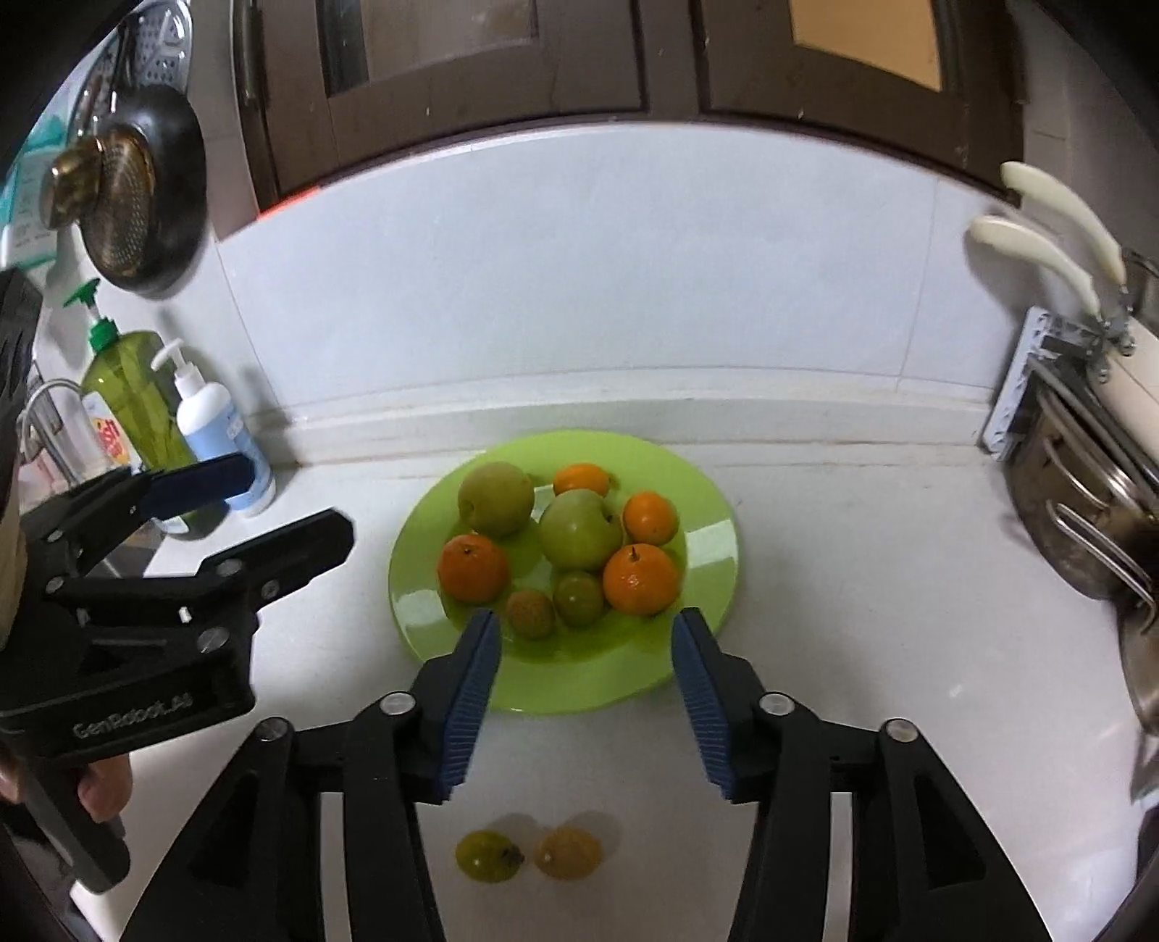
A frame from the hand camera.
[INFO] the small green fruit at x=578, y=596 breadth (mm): 28
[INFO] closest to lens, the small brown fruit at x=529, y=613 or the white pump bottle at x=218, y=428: small brown fruit
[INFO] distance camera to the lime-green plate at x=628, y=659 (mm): 221
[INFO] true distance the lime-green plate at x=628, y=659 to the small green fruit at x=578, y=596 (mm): 43
